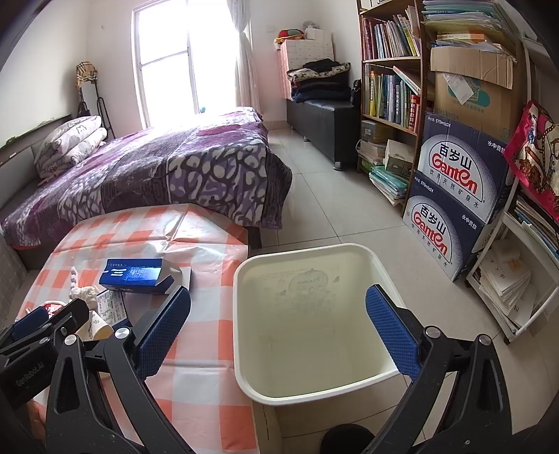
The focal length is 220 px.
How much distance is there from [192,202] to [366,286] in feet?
1.52

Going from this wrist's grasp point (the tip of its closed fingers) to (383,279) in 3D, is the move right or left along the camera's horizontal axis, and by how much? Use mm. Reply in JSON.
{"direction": "right", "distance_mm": 151}

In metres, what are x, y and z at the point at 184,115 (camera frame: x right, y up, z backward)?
(-1.157, 1.374, -2.184)

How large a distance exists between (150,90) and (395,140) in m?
2.66

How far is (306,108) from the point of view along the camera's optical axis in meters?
1.46

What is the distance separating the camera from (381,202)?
93.4cm

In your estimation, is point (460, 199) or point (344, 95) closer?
point (460, 199)

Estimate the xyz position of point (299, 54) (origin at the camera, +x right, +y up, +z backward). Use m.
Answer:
(0.183, 1.563, -1.465)

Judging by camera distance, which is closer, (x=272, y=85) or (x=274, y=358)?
(x=274, y=358)

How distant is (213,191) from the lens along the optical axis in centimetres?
53.7

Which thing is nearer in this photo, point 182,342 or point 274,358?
point 182,342

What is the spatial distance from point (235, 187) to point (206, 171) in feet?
0.31

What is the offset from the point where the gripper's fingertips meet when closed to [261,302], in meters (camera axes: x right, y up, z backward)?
(-0.034, -0.097, -0.243)

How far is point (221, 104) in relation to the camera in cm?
219.6

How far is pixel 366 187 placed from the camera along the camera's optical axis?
3.443 ft

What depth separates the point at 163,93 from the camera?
1.94m

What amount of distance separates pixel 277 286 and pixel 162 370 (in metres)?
0.23

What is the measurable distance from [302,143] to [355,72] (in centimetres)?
78.6

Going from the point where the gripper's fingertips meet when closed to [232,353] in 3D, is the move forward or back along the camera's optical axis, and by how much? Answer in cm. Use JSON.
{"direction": "forward", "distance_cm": 8.1}

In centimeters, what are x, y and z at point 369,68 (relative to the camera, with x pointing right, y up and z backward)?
(45.3, 80.3, -79.0)

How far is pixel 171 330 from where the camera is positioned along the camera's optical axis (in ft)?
0.26

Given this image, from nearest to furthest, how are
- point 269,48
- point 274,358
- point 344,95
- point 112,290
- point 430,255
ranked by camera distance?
point 112,290 < point 274,358 < point 430,255 < point 344,95 < point 269,48

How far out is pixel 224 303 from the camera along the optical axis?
26.6 centimetres

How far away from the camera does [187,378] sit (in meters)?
0.18

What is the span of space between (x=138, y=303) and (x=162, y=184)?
1.199 ft

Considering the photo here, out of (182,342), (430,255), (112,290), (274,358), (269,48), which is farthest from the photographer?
(269,48)

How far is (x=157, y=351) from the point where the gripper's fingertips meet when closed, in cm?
8.2
